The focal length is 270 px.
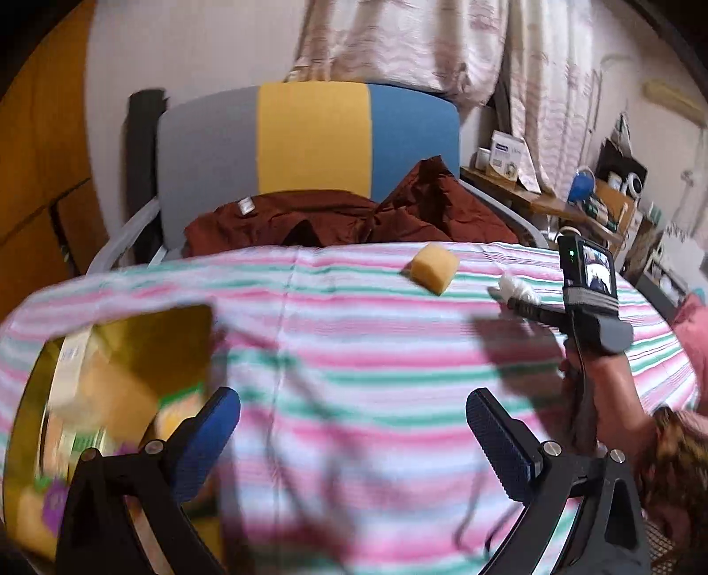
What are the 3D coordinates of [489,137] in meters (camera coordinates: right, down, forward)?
(0.744, -0.931, 1.117)

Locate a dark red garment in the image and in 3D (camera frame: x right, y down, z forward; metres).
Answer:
(354, 217), at (0.006, -0.298, 0.846)

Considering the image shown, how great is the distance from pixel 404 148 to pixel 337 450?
95.8 centimetres

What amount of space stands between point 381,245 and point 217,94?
81.7 centimetres

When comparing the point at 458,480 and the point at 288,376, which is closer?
the point at 458,480

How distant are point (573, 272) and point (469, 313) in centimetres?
15.1

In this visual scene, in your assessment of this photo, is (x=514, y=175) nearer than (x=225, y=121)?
No

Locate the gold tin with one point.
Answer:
(26, 406)

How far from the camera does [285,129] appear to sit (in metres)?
0.721

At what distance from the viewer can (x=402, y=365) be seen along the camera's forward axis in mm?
258

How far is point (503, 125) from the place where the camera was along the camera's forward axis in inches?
38.80

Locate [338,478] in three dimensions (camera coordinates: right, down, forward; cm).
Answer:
(-1.0, 12.3, 17.0)

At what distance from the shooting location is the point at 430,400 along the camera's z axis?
0.229 metres

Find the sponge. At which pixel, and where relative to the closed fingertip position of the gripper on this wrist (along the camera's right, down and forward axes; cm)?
(432, 269), offset (10.7, -8.8, 21.5)

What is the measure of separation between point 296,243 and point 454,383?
0.619 metres

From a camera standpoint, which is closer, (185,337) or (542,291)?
(185,337)

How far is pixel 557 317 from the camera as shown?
0.693 ft

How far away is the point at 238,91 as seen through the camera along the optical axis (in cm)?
63.1

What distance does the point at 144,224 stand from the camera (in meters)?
0.630

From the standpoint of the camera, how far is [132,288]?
322mm
